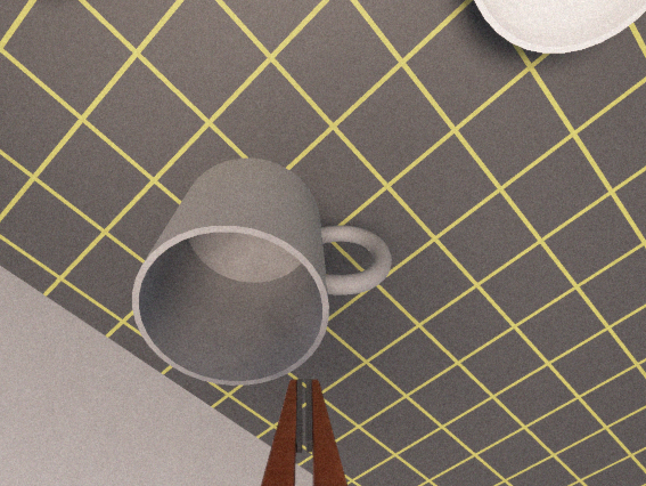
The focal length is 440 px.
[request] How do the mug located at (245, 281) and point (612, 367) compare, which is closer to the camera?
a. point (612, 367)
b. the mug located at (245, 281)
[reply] b
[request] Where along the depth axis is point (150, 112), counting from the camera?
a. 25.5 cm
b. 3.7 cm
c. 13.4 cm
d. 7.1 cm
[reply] a
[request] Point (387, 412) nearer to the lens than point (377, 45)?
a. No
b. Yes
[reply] a
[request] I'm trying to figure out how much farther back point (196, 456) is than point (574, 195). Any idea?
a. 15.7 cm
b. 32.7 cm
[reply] b
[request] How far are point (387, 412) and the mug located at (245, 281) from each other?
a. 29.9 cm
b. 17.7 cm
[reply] b
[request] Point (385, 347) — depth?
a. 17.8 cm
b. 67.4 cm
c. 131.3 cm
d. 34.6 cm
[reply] d
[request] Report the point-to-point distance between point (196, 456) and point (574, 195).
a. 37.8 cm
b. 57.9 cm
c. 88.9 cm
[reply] b
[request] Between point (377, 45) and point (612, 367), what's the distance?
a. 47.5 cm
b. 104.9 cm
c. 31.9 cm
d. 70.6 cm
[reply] c
